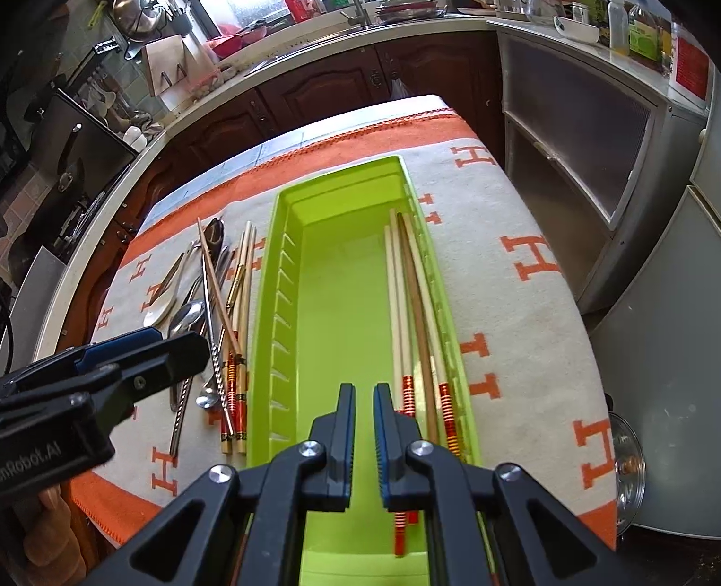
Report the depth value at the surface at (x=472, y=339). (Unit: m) roughly 0.177 metres
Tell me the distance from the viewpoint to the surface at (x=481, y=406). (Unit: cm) roughly 15.2 centimetres
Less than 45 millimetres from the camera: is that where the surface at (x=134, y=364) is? no
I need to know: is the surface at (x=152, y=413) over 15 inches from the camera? no
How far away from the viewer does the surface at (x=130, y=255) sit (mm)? roughly 447 millimetres
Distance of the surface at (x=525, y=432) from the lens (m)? roughly 0.134 metres
